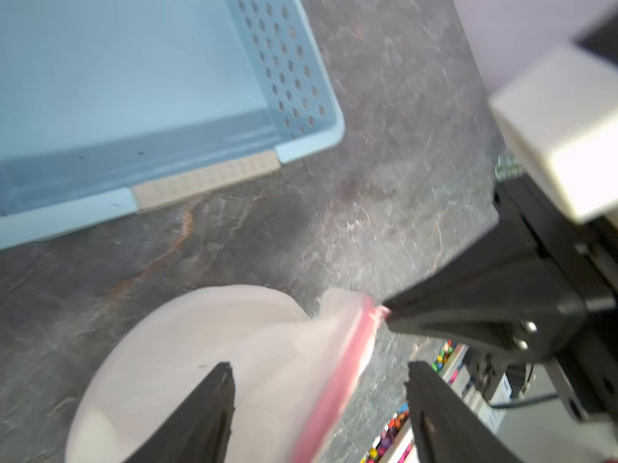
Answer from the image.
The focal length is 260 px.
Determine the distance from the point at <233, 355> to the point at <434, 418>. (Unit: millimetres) 100 millimetres
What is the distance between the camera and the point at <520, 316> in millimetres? 100 millimetres
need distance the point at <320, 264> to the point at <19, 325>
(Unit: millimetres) 212 millimetres
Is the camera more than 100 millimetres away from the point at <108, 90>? yes
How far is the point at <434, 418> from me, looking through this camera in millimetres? 74 millimetres
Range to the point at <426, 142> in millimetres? 381 millimetres
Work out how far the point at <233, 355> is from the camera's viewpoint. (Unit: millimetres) 139 millimetres
